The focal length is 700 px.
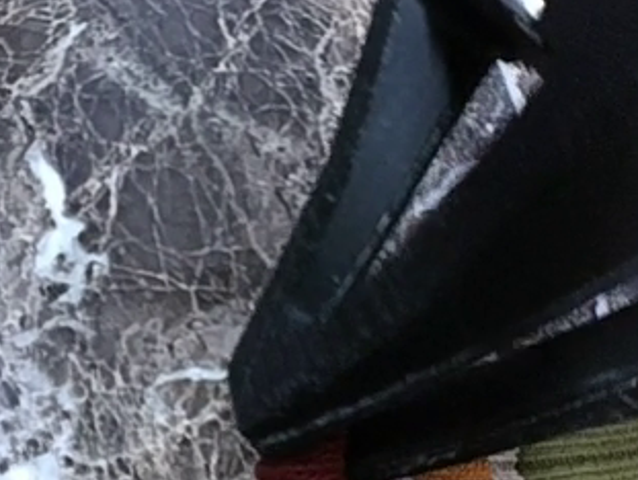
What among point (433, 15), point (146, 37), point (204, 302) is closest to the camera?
point (433, 15)

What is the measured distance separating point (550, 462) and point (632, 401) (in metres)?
0.044

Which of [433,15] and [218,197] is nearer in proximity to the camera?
[433,15]

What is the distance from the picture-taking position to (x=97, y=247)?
0.119 m

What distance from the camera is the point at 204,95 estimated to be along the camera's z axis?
0.143 metres

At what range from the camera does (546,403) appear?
0.267 ft

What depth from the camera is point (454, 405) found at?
90mm

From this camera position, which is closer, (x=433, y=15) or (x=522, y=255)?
(x=522, y=255)

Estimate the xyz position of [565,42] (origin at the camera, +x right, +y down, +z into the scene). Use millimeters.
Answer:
(21, -17, 56)

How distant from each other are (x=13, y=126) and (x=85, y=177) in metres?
0.018

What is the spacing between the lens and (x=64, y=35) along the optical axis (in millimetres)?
139

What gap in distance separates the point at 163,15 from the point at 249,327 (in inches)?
3.51

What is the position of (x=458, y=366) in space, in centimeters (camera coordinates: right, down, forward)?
(1.5, 1.3, 7.2)

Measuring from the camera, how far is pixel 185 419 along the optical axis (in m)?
0.110

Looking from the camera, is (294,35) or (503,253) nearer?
(503,253)

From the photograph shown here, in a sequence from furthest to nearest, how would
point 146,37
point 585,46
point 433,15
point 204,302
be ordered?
point 146,37 → point 204,302 → point 433,15 → point 585,46

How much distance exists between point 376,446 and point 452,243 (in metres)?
0.040

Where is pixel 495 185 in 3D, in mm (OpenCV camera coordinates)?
(16, -5, 62)

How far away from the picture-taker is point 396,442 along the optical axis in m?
0.092

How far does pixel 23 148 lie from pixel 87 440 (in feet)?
0.184

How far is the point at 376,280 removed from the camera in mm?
75

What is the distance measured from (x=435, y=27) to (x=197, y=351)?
0.066m

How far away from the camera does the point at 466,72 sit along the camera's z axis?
0.089 metres
